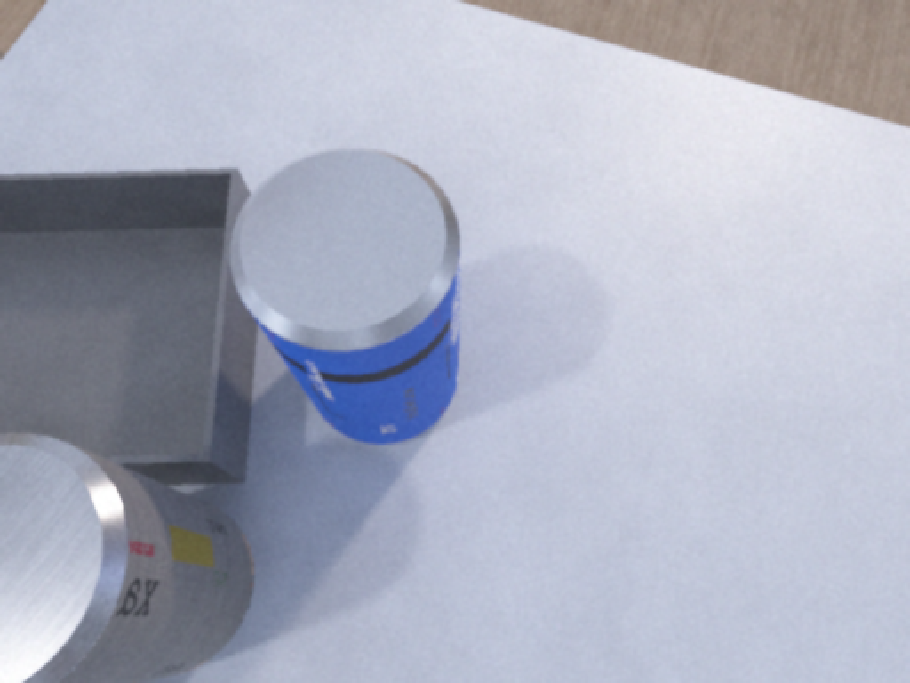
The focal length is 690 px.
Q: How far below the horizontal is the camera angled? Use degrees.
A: 69°
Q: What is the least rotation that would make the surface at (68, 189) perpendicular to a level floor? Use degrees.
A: 0°
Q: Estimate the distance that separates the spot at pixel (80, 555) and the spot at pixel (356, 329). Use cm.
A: 8.5cm
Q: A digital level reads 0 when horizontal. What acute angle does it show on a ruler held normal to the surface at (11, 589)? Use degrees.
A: 90°
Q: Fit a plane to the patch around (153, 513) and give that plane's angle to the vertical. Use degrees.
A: 0°
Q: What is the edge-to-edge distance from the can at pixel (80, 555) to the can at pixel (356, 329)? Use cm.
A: 5.4cm
